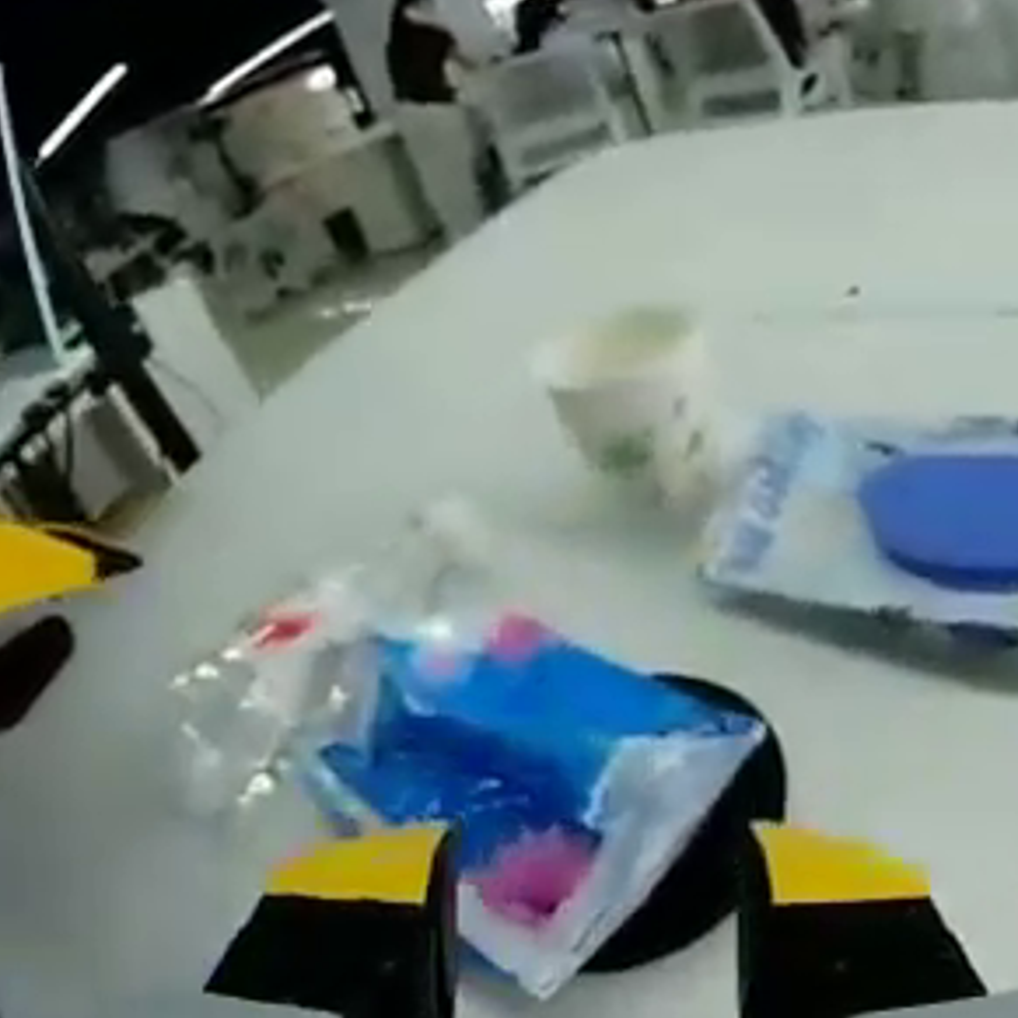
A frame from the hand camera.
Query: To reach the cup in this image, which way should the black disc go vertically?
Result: up
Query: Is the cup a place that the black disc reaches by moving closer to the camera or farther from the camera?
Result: farther
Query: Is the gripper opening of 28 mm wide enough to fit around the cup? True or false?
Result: false
